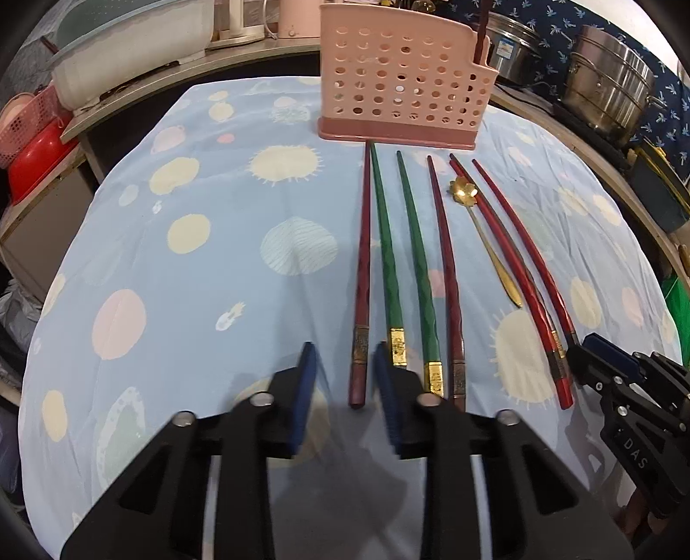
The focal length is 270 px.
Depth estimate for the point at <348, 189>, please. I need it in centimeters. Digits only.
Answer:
19.9
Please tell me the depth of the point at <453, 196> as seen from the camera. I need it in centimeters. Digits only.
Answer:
20.3
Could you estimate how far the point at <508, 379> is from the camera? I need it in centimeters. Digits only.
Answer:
12.2
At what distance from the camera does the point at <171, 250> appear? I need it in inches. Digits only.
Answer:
6.1
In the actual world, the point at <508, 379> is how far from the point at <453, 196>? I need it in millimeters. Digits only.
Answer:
150
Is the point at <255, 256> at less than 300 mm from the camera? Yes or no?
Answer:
Yes.
